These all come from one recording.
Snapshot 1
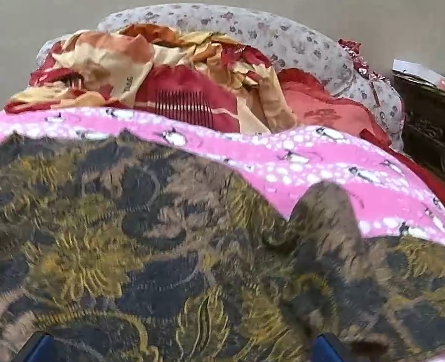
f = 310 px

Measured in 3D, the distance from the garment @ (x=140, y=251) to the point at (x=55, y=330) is 9 cm.
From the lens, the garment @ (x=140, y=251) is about 23 cm away.
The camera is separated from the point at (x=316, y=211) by 25 cm.
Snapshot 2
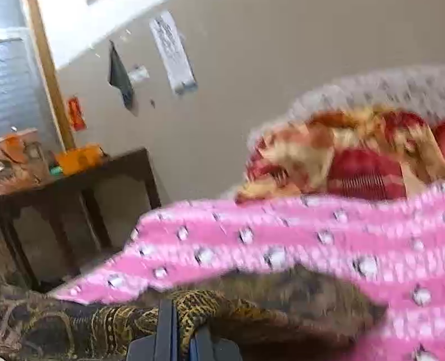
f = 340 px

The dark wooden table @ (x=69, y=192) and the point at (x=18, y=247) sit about 68 cm from each other.
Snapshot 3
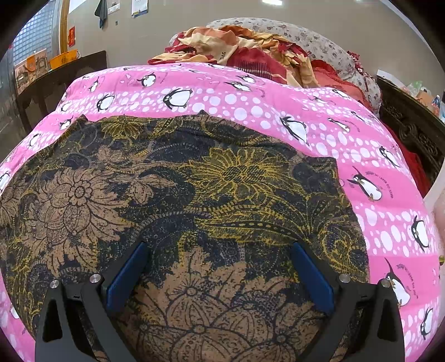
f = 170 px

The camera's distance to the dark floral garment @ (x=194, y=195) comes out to 14 cm.
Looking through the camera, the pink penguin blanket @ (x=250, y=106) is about 22 cm away.
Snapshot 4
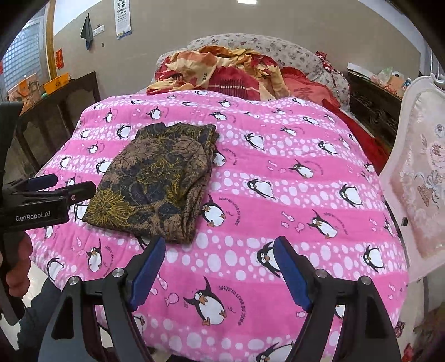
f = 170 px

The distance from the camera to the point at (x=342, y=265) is 20 cm.
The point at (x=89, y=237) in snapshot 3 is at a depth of 10 cm.
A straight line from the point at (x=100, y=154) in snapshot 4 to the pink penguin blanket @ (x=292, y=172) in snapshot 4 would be 50 cm long.
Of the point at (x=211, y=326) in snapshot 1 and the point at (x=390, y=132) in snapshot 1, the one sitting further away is the point at (x=390, y=132) in snapshot 1.
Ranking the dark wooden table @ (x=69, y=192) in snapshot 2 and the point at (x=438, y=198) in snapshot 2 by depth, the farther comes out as the dark wooden table @ (x=69, y=192) in snapshot 2.
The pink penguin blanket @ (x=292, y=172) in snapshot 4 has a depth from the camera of 34 cm.
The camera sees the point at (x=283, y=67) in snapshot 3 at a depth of 56 cm.
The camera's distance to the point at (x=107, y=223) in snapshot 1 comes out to 25 cm.
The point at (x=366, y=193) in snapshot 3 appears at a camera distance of 16 cm.
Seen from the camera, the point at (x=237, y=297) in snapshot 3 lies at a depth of 8 cm.
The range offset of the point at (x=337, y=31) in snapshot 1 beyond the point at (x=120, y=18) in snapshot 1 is 25 cm.
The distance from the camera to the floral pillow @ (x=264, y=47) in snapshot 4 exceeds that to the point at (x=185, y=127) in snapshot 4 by 35 cm.
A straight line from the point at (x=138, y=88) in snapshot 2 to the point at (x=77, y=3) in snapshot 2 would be 98 cm long.
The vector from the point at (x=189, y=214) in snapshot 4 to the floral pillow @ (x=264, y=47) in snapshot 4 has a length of 107 cm.
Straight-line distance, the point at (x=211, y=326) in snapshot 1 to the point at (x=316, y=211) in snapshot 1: 13 cm.
